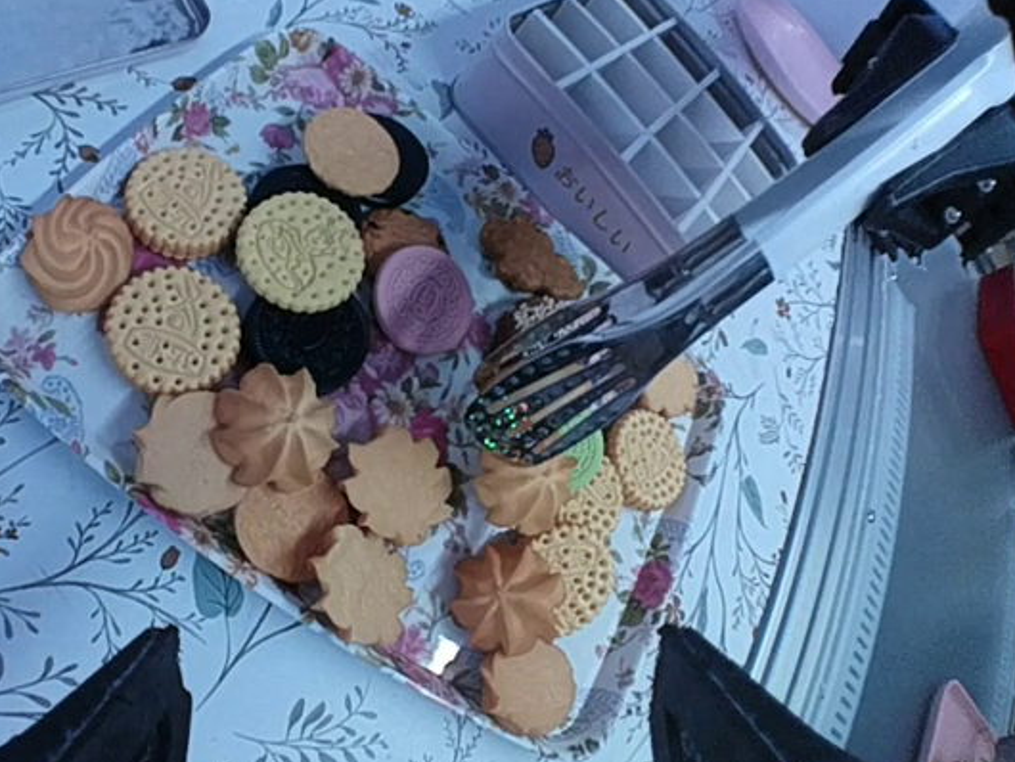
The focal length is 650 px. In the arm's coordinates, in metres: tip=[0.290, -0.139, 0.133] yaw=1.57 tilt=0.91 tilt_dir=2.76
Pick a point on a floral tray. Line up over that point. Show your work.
Floral tray: pixel (246, 112)
Spot straight below the gripper: (257, 618)
Offset right in the image ~ -0.023 m
Offset up in the image ~ 0.205 m
Image right, in the arm's axes = (cos(yaw), sin(yaw)) = (cos(1.57), sin(1.57)) = (0.001, 1.000)
Image up, in the arm's axes = (-sin(yaw), cos(yaw)) = (-1.000, 0.001)
Move = offset right * image right + offset up * image up = -0.023 * (0.001, 1.000) + 0.205 * (-1.000, 0.001) = (-0.205, -0.023) m
Goal = tip + move = (0.290, -0.139) + (-0.205, -0.023) = (0.085, -0.162) m
Distance to move = sqrt((-0.205)**2 + (-0.023)**2) = 0.206 m
Lined up to begin with (within 0.02 m)? 0.206 >= 0.02, so no
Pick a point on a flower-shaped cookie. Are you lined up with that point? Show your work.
Flower-shaped cookie: pixel (272, 433)
Spot straight below the gripper: (257, 618)
Offset right in the image ~ -0.003 m
Offset up in the image ~ 0.060 m
Image right, in the arm's axes = (cos(yaw), sin(yaw)) = (cos(1.57), sin(1.57)) = (0.001, 1.000)
Image up, in the arm's axes = (-sin(yaw), cos(yaw)) = (-1.000, 0.001)
Move = offset right * image right + offset up * image up = -0.003 * (0.001, 1.000) + 0.060 * (-1.000, 0.001) = (-0.060, -0.003) m
Goal = tip + move = (0.290, -0.139) + (-0.060, -0.003) = (0.230, -0.142) m
Distance to move = sqrt((-0.060)**2 + (-0.003)**2) = 0.060 m
Lined up (within 0.02 m)? 0.060 >= 0.02, so no
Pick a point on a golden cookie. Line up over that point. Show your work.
Golden cookie: pixel (169, 322)
Spot straight below the gripper: (257, 618)
Offset right in the image ~ -0.039 m
Offset up in the image ~ 0.097 m
Image right, in the arm's axes = (cos(yaw), sin(yaw)) = (cos(1.57), sin(1.57)) = (0.001, 1.000)
Image up, in the arm's axes = (-sin(yaw), cos(yaw)) = (-1.000, 0.001)
Move = offset right * image right + offset up * image up = -0.039 * (0.001, 1.000) + 0.097 * (-1.000, 0.001) = (-0.097, -0.039) m
Goal = tip + move = (0.290, -0.139) + (-0.097, -0.039) = (0.193, -0.178) m
Distance to move = sqrt((-0.097)**2 + (-0.039)**2) = 0.105 m
Lined up to begin with (within 0.02 m)? 0.105 >= 0.02, so no
